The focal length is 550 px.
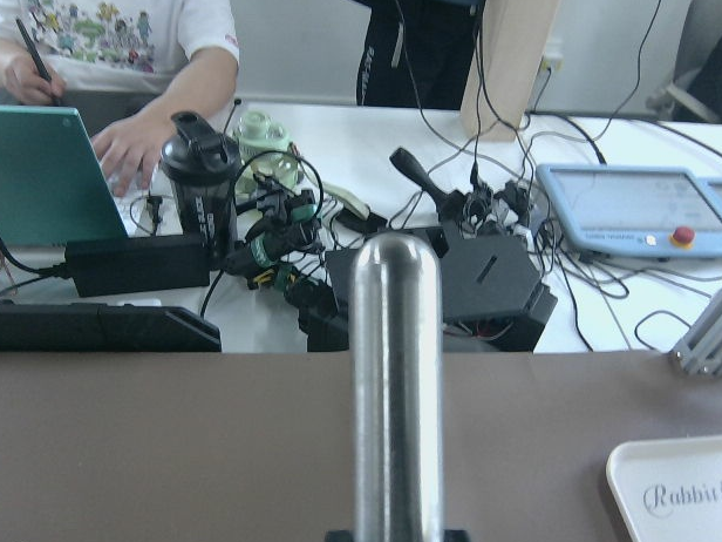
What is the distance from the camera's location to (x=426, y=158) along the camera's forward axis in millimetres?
1008

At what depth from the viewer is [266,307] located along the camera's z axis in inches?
28.13

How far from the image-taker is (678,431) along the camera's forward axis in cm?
52.0

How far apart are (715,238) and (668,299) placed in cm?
15.6

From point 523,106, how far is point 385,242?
1.00 m

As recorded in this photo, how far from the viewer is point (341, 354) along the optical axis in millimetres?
545

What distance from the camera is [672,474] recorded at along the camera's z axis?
0.49 m

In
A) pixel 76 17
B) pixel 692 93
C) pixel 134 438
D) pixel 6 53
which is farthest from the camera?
pixel 692 93

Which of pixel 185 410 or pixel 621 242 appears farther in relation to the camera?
pixel 621 242

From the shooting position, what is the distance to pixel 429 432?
0.11m

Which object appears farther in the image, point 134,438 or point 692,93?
point 692,93

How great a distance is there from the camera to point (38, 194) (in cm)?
65.0

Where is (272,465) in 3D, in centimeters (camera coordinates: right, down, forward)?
(-7.5, 16.4, 46.1)

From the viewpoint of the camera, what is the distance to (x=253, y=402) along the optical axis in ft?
1.64

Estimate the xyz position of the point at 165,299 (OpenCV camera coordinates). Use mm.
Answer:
(-256, 38, 714)

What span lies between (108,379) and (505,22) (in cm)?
81.3

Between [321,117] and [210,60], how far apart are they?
236 mm

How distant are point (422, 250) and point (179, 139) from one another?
602mm

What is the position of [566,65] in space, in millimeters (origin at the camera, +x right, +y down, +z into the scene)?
(910, -911, 2414)

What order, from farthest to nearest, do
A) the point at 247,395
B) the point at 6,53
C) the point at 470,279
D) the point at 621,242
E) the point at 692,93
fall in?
1. the point at 692,93
2. the point at 6,53
3. the point at 621,242
4. the point at 470,279
5. the point at 247,395

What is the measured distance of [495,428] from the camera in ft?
1.66

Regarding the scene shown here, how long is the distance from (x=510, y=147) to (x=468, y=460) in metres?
0.73
